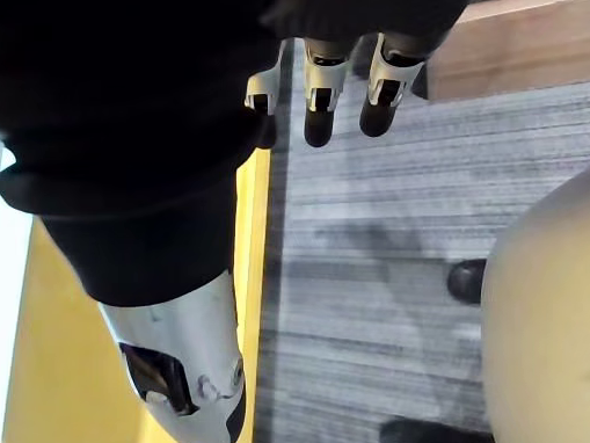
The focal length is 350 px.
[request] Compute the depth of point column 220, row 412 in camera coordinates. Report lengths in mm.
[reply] 116 millimetres.
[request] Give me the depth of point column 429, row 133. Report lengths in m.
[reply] 0.620 metres.
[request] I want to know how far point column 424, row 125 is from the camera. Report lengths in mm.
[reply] 625 millimetres.
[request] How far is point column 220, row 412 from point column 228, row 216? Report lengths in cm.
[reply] 8.5 centimetres.
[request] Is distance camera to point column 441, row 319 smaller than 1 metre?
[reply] Yep.
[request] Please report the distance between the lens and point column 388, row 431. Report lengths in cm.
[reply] 56.3 centimetres.
